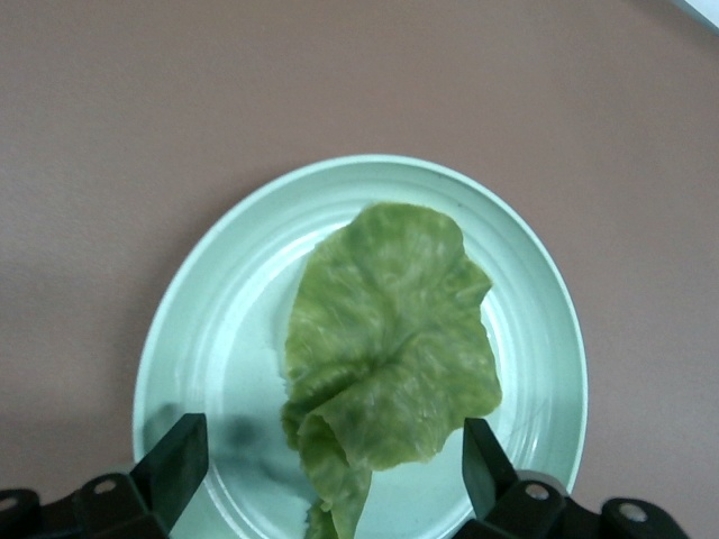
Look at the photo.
**Looking at this photo, what's the depth of the spot at pixel (135, 375), in centimetres? Just the number.**
16

**Pick the nearer of the lettuce at (388, 349) and the spot at pixel (688, 188).**
lettuce at (388, 349)

**Of the spot at pixel (201, 130) and the spot at pixel (537, 445), which has the smaller depth?**
spot at pixel (201, 130)

**Say which is nearer to the lens: the spot at pixel (274, 226) or the spot at pixel (565, 345).**
spot at pixel (274, 226)

**How far does the camera sit from the spot at pixel (406, 331), in centimetres? Just the number.**
19

**How far does the lettuce at (388, 349) sit from the spot at pixel (274, 226), in centimetres? Just the number.**
7

